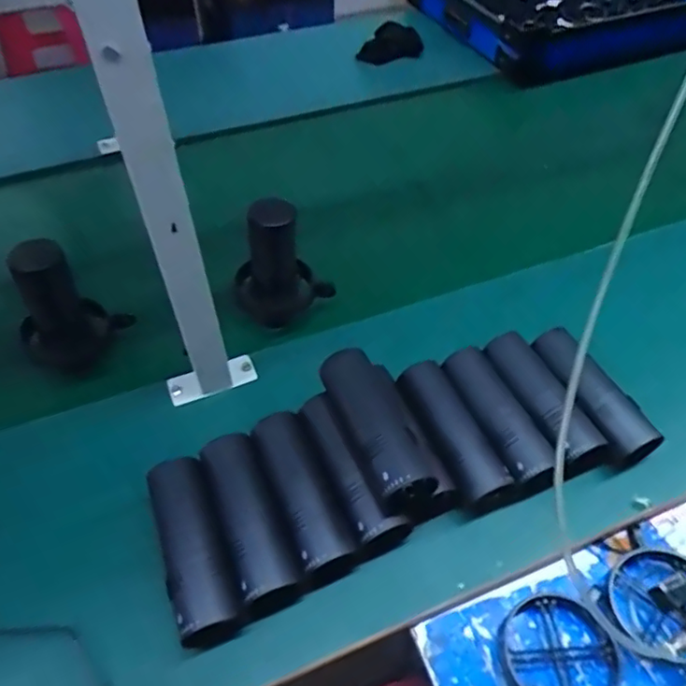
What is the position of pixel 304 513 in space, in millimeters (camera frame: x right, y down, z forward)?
(-36, 157, 544)

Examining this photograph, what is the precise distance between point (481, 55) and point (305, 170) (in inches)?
17.57

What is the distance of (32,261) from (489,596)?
0.563 metres

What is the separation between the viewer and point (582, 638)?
53.6cm

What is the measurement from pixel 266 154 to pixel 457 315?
0.576m

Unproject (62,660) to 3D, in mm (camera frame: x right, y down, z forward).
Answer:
(-243, 275, 513)

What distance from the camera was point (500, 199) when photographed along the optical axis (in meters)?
1.041

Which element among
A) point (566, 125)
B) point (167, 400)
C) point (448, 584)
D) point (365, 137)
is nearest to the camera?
point (448, 584)

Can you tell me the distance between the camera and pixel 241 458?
0.588 metres

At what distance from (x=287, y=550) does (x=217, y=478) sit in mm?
102

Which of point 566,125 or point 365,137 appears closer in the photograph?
point 566,125

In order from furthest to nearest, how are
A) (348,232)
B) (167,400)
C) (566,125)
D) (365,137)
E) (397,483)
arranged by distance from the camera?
(365,137) > (566,125) > (348,232) > (167,400) > (397,483)

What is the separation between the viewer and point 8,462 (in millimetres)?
624

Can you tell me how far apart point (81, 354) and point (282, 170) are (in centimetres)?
62.8

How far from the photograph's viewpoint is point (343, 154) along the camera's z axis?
45.39 inches

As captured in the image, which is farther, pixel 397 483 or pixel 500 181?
pixel 500 181

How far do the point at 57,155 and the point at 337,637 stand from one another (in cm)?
92.1

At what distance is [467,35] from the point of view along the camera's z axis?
3.929ft

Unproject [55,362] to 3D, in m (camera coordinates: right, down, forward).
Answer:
(-0.356, 0.024, 0.733)

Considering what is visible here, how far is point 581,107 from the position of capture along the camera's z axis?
3.330 feet

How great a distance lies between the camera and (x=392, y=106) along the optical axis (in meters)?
1.098

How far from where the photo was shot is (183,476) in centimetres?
56.7
